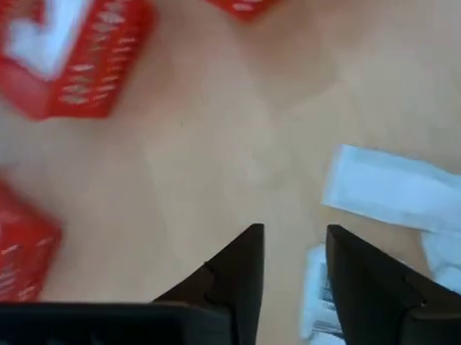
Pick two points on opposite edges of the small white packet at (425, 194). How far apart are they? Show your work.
Physical size: about 3.3 cm
Edges: (417, 227), (432, 166)
Apparent size = sqrt((432 - 417)^2 + (227 - 166)^2) = 63 px
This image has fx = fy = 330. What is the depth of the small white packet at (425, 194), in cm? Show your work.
Distance from the camera = focal length * physical size / apparent size = 330 * 3.3 / 63 = 17.3 cm
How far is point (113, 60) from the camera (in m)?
0.228
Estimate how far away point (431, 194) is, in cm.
17.2
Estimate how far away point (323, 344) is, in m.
0.189
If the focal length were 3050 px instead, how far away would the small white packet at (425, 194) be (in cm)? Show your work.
Distance from the camera = focal length * physical size / apparent size = 3050 * 3.3 / 63 = 159.8 cm
